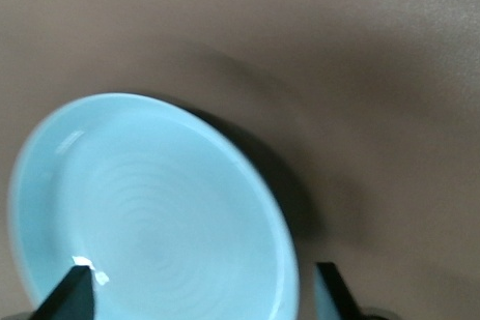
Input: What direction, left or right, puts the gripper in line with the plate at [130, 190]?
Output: left
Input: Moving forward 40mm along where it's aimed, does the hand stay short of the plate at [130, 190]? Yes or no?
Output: yes
